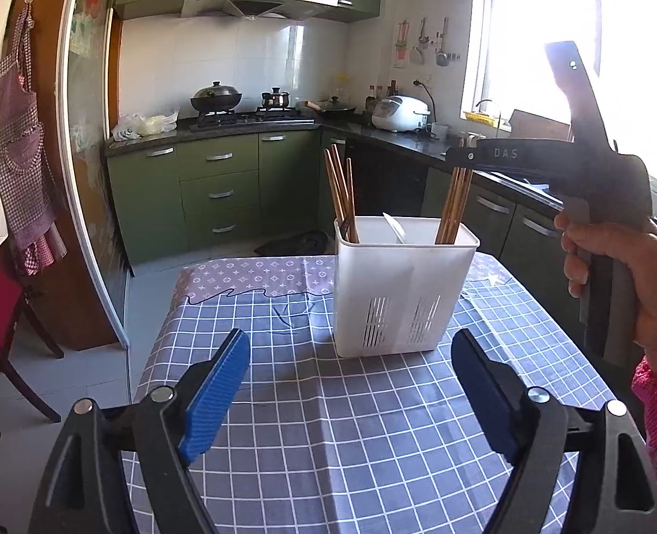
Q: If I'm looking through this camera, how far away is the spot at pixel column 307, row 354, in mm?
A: 361 millimetres
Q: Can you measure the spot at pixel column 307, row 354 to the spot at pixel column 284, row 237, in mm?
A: 1748 millimetres
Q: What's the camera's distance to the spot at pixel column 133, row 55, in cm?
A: 130.9 centimetres
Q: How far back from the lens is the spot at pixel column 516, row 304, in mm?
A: 448 millimetres
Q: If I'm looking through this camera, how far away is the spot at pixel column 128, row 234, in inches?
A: 58.3 inches
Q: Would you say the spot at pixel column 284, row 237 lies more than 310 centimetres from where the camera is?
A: No
